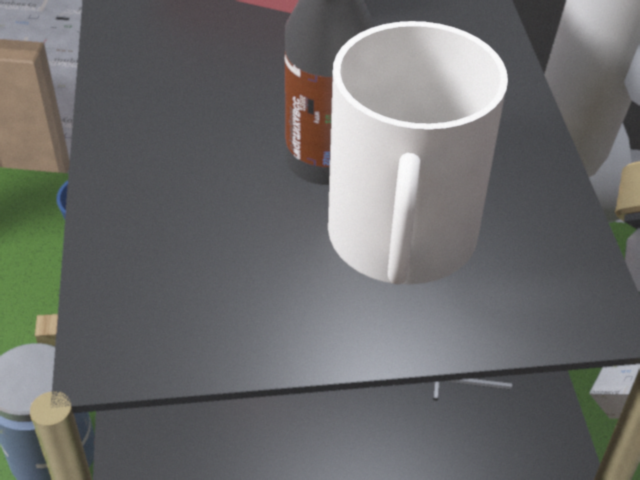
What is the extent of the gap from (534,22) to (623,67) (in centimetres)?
161.2

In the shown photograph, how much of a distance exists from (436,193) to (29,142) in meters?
2.03

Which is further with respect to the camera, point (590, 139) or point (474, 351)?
point (590, 139)

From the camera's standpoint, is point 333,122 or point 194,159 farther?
point 194,159

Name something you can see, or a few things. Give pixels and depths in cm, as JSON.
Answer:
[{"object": "mug", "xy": [427, 155], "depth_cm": 49.5}]

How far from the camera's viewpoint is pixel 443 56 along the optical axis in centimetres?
55.0

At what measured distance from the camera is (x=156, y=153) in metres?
0.64

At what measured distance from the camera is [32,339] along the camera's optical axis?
1.05 meters

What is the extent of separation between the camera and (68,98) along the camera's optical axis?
8.945 feet

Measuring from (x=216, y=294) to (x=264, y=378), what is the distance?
6.2 centimetres

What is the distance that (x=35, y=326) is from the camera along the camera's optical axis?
106.3 cm

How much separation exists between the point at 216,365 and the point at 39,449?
41.8cm

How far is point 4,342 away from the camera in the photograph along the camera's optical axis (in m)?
1.05

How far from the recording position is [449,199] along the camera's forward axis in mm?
521

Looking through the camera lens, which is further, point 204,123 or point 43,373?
point 43,373

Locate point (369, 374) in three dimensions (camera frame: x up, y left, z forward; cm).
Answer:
(-6.9, -2.5, 52.2)

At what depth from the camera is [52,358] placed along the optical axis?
882 millimetres

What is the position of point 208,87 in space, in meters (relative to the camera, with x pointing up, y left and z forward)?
(0.102, 0.074, 0.681)
